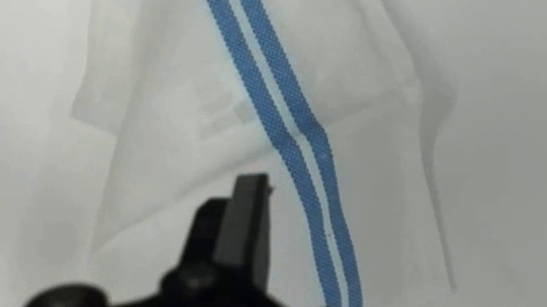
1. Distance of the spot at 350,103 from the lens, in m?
Around 0.403 metres.
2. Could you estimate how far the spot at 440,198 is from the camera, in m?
Approximately 0.411 metres.
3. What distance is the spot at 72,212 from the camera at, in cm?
40.3 centimetres, roughly.
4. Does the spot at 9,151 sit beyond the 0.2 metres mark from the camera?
Yes.
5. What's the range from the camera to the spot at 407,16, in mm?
I'd say 403 millimetres.
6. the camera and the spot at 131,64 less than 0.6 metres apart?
Yes.
